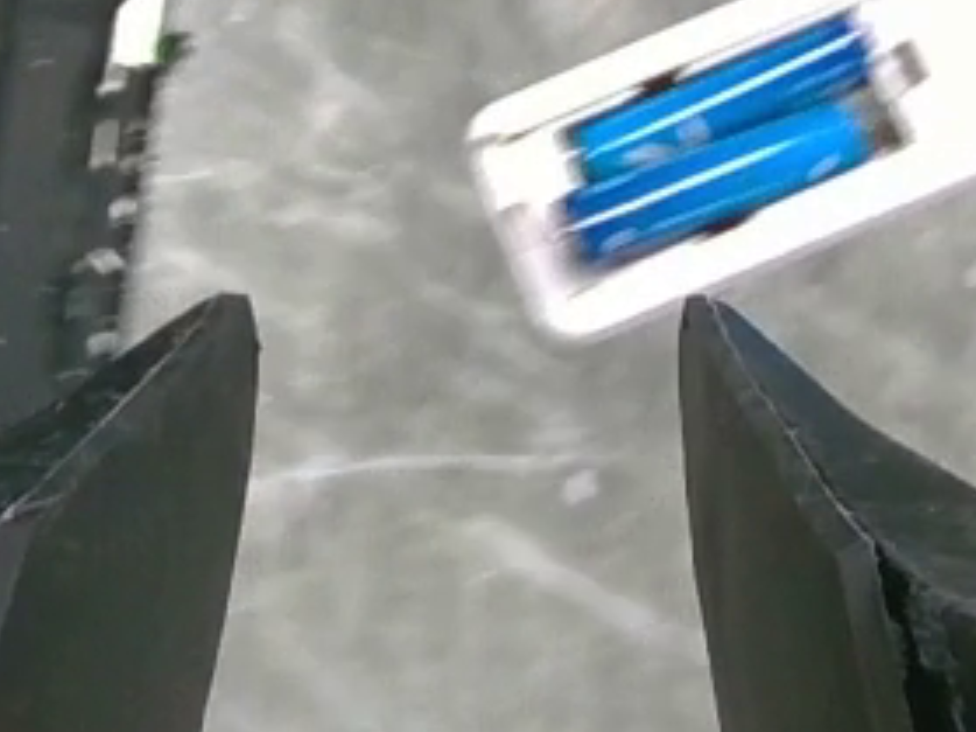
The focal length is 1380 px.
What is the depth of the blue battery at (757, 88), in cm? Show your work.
True span ≈ 4.2 cm
Edge pixels: (578, 164), (865, 43)
Apparent span = √((865 - 578)² + (164 - 43)²) = 311 px
Distance = focal length × true span / apparent span = 1380 × 4.2 / 311 = 18.6 cm
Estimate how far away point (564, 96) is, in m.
0.193
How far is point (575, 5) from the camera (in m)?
0.426
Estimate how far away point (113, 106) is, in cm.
40.0
